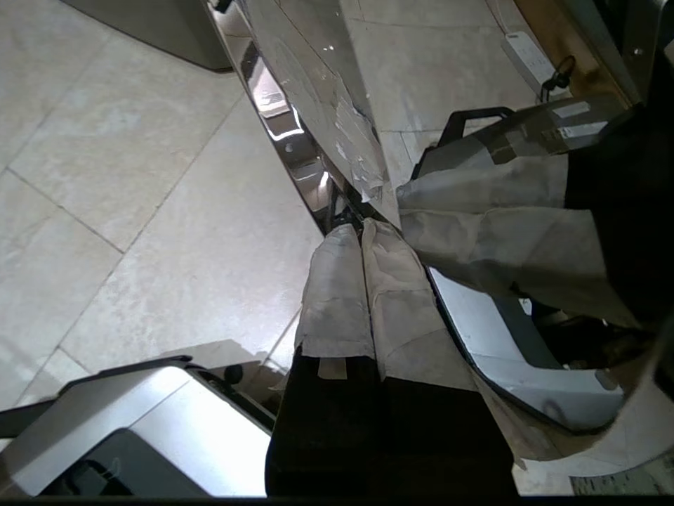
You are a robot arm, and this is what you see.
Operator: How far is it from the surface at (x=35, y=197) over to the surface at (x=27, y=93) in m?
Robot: about 0.257 m
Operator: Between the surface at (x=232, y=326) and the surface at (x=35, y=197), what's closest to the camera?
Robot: the surface at (x=232, y=326)
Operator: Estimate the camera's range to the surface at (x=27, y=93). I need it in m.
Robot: about 0.998 m
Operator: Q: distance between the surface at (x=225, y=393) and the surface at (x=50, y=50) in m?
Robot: about 0.937 m
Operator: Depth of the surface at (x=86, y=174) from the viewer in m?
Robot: about 0.927 m
